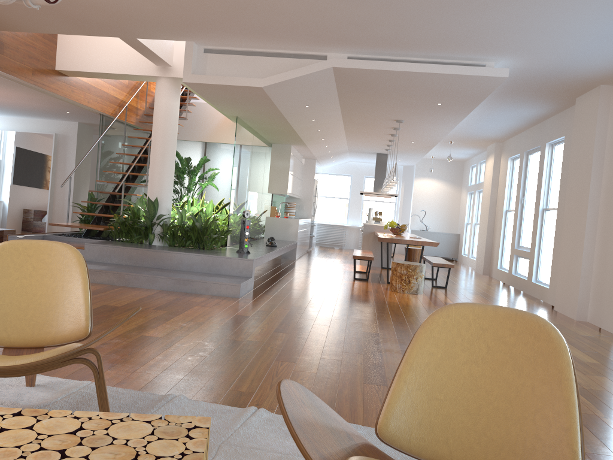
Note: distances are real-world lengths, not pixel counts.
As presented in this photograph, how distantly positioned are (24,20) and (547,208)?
7.21 meters

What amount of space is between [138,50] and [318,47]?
2.22m

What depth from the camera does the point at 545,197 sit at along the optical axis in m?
8.09

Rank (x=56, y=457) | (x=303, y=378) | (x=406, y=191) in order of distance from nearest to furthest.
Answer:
1. (x=56, y=457)
2. (x=303, y=378)
3. (x=406, y=191)

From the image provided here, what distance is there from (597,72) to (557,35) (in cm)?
130

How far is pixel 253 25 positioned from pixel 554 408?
4505 mm

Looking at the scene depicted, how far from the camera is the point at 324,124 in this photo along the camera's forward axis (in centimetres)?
865

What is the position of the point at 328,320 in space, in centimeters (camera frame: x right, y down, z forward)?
(20, 84, 489)

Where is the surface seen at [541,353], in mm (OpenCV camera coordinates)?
(693, 365, 1566)

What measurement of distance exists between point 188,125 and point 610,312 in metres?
8.65

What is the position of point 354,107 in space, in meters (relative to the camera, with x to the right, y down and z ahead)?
(0.68, -1.75, 7.60)

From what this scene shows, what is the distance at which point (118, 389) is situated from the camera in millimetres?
2691

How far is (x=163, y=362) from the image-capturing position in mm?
3226

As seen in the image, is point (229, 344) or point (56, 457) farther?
point (229, 344)

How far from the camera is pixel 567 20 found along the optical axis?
14.1 ft

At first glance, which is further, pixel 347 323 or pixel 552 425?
pixel 347 323

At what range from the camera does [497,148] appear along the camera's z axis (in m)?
10.7

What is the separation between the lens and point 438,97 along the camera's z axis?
6.57 meters

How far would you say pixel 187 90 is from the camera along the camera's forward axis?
10493mm

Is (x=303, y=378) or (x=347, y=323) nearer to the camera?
(x=303, y=378)

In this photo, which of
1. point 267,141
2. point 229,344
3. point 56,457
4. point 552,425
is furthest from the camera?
point 267,141

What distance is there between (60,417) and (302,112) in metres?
6.61

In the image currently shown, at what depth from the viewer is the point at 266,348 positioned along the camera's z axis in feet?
12.3
